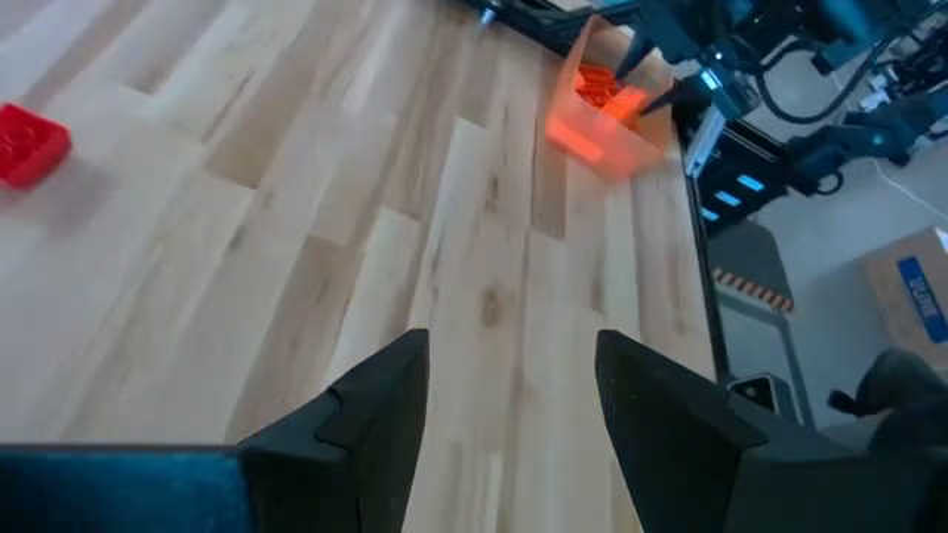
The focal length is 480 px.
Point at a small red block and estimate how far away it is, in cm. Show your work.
Position in the image: (34, 138)
Opposite edges: (35, 114), (35, 182)
Span in the image = 182 - 114 = 68 px
Actual span ≈ 3.9 cm
Depth = focal length · actual span / span in the image = 480 · 3.9 / 68 = 27.5 cm
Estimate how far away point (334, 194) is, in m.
0.373
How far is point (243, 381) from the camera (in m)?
0.285
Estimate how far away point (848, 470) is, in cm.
4.6
